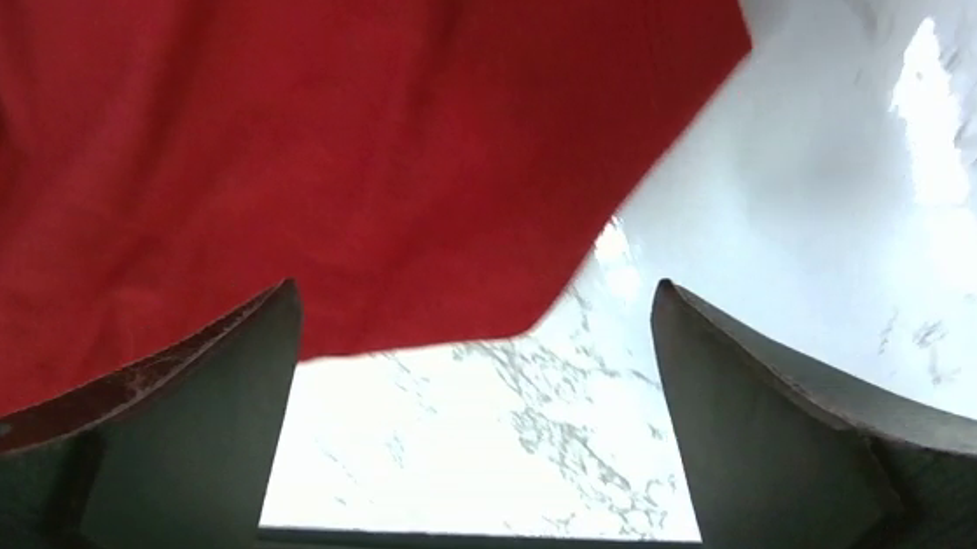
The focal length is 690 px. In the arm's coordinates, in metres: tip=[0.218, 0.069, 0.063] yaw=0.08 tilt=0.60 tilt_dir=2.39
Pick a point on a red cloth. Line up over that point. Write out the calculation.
Red cloth: pixel (359, 41)
Spot straight below the gripper: (553, 205)
Offset right in the image ≈ -0.058 m
Offset up in the image ≈ 0.043 m
Image right, in the arm's axes = (cos(yaw), sin(yaw)) = (cos(0.08), sin(0.08)) = (0.997, 0.080)
Image up, in the arm's axes = (-sin(yaw), cos(yaw)) = (-0.080, 0.997)
Move = offset right × image right + offset up × image up = -0.058 × (0.997, 0.080) + 0.043 × (-0.080, 0.997) = (-0.061, 0.038) m
Goal = tip + move = (0.218, 0.069) + (-0.061, 0.038) = (0.157, 0.107) m
Length of the move = √((-0.061)² + 0.038²) = 0.072 m
Already lined up (within 0.02 m)? 0.072 ≥ 0.02, so no
